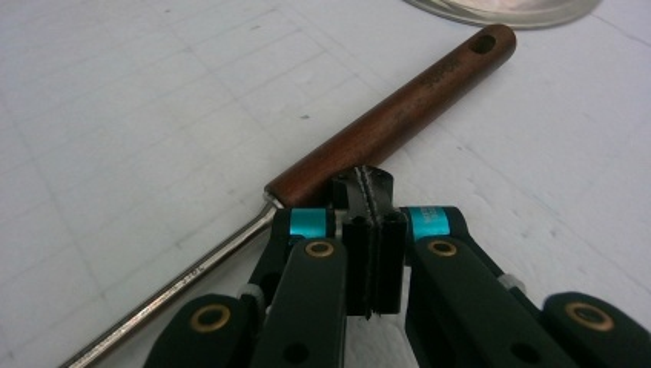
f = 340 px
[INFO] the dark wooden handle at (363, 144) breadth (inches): 0.7
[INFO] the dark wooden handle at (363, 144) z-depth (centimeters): 10.7
